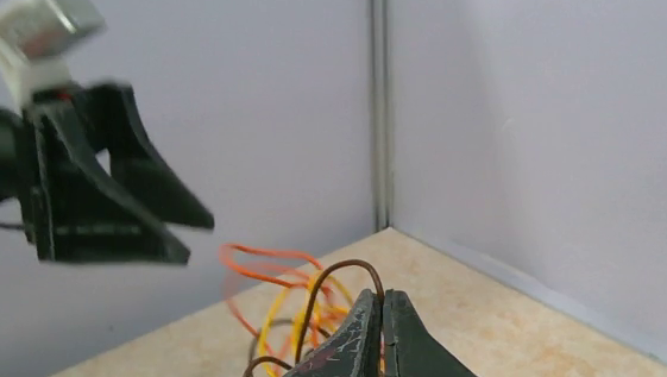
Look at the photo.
[INFO] the spot at <554, 201> depth (from camera): 28 inches.
[INFO] the spot at <524, 159> depth (from camera): 29 inches.
[INFO] the spot at <265, 275> depth (from camera): 35 inches.
[INFO] the spot at <312, 215> depth (from camera): 37 inches.
[INFO] the spot at <243, 268> depth (from camera): 34 inches.
[INFO] the spot at <35, 270> depth (from camera): 27 inches.
